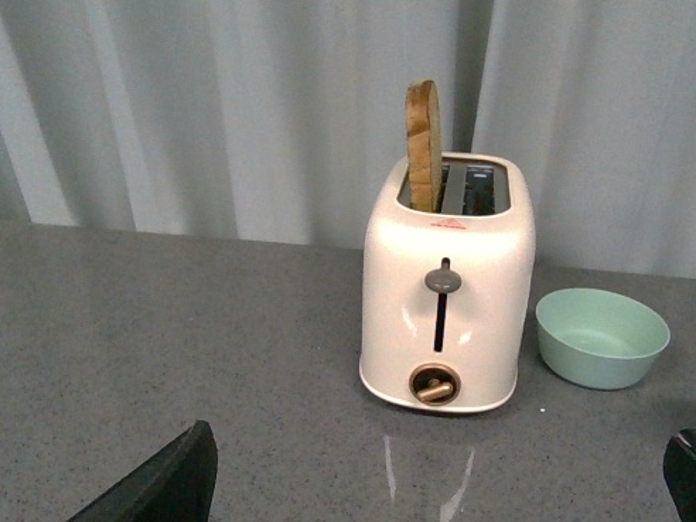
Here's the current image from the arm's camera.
Along the camera's depth axis, is the cream two-slot toaster near <447, 272> closer or farther than the mint green round bowl near <601, 340>?

closer

Vertical direction only, in the image: which way is the bread slice near <422, 105> from the cream two-slot toaster near <447, 272>, up or down?

up

With respect to the mint green round bowl near <601, 340>, does the bread slice near <422, 105> appear down or up in the frame?

up

Someone wants to drag the cream two-slot toaster near <447, 272> to the mint green round bowl near <601, 340>. Do they drag it right or left in the picture?

right

